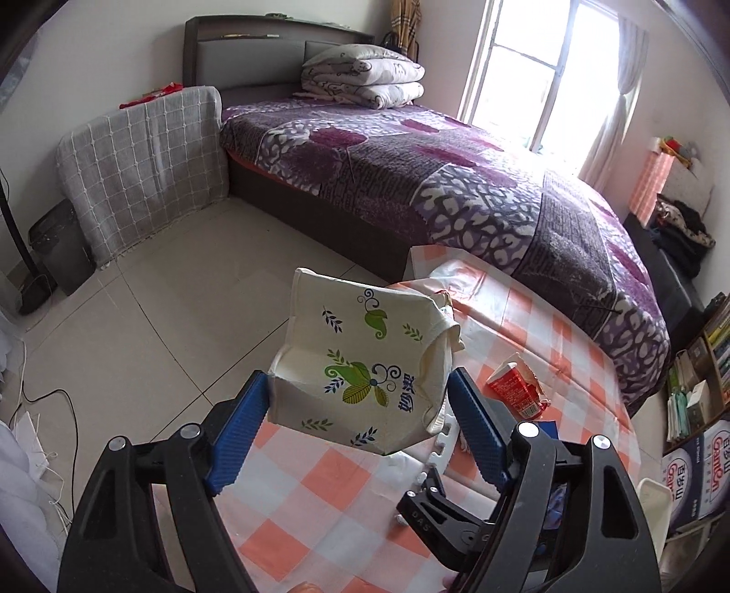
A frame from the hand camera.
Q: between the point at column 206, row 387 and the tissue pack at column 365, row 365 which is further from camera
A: The point at column 206, row 387
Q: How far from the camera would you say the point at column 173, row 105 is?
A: Approximately 0.632 metres
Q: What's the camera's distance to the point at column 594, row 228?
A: Approximately 0.675 metres
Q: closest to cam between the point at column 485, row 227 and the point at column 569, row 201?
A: The point at column 485, row 227
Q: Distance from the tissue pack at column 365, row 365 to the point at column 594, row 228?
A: Approximately 1.000 metres
